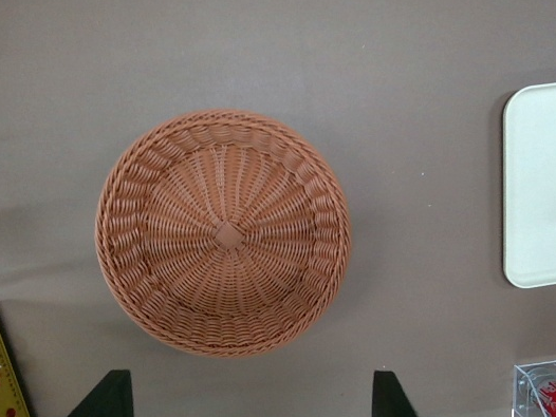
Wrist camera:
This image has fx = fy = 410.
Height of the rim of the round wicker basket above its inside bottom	46 mm
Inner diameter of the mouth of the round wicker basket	273 mm
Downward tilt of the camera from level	82°
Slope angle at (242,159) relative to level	1°
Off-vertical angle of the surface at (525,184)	90°
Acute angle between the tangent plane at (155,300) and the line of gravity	32°
